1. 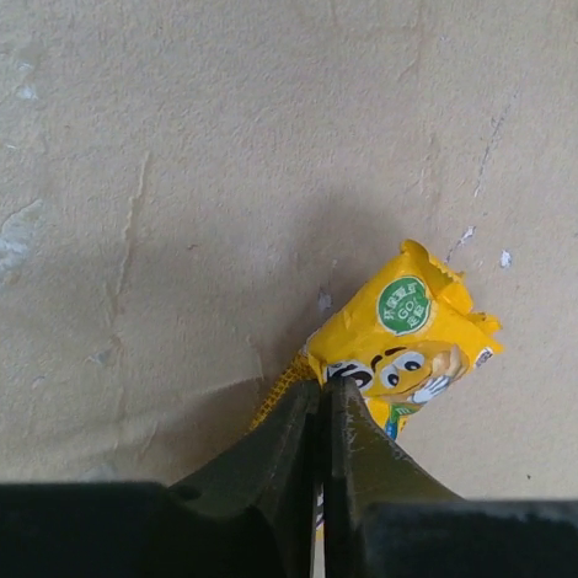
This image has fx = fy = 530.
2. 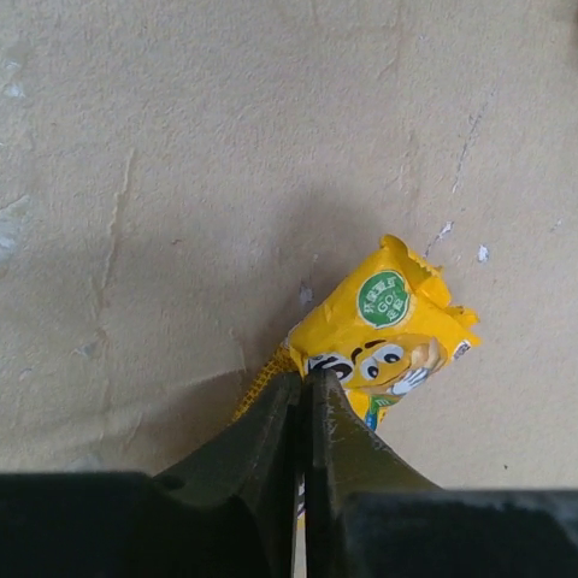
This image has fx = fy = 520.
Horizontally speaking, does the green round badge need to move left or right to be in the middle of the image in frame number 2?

left

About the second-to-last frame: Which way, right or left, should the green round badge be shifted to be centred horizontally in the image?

left

